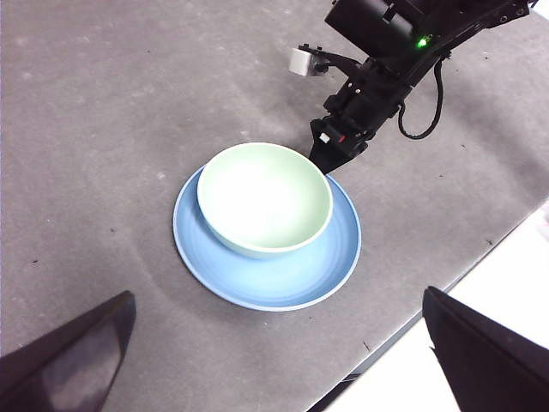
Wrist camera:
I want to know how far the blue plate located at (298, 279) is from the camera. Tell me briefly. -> From the viewpoint of this photo, the blue plate located at (298, 279) is 39.8 centimetres away.
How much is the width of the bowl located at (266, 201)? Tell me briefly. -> The span of the bowl located at (266, 201) from edge to edge is 13.4 centimetres.
